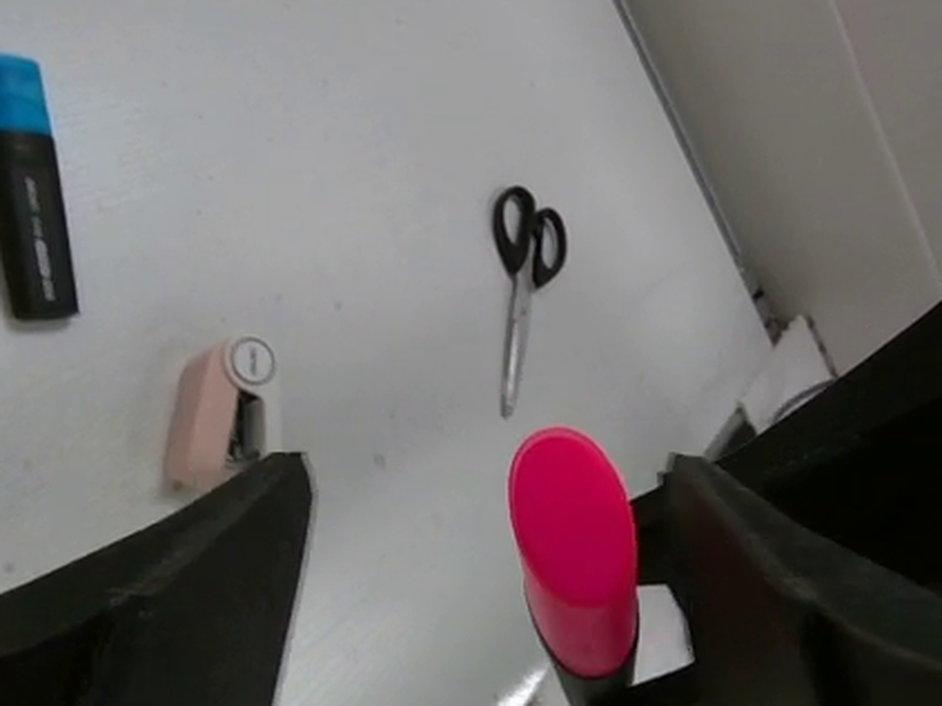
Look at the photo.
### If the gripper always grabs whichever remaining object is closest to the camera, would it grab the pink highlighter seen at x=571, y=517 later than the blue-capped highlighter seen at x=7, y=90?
No.

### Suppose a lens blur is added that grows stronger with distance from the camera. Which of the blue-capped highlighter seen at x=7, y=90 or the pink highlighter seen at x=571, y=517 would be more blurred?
The blue-capped highlighter.

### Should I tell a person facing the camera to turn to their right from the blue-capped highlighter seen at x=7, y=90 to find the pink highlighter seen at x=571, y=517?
No.

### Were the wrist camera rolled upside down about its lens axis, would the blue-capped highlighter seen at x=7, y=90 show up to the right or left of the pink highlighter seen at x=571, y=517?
Right.

